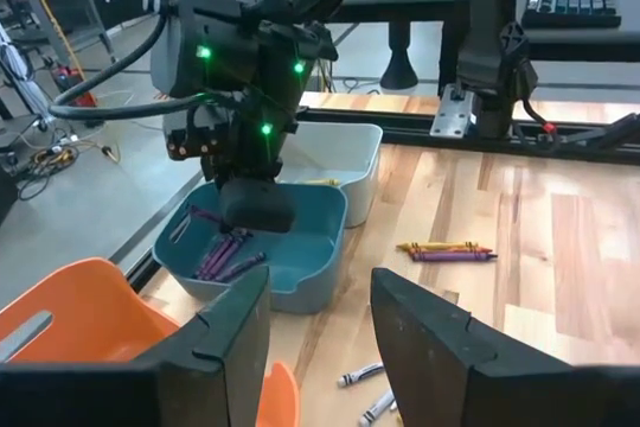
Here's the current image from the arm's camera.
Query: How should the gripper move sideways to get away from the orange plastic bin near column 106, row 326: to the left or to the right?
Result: right
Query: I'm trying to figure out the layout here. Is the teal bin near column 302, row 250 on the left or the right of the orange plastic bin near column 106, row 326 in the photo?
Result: right
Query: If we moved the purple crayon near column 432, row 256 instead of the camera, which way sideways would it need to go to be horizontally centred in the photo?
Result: left
